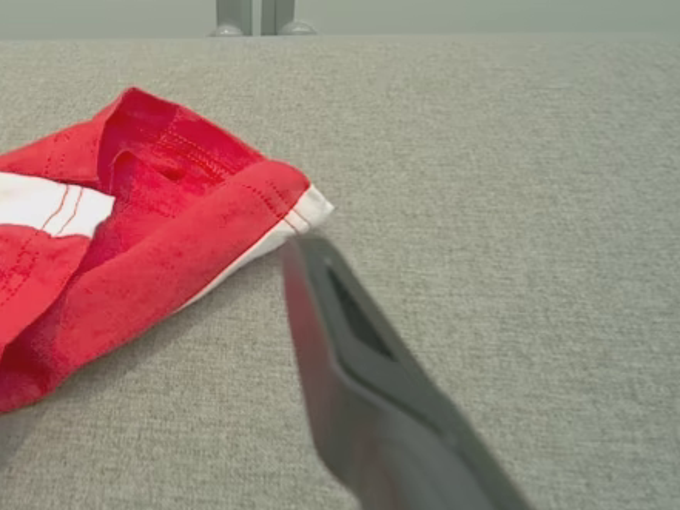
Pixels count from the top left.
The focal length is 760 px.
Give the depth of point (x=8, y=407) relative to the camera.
21.3 centimeters.
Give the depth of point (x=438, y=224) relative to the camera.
30.3 centimeters.
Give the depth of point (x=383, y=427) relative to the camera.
8.4 centimeters.
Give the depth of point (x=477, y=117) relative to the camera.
37.1 centimeters.
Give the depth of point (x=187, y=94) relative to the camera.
37.4 centimeters.
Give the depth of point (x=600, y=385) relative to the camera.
25.5 centimeters.
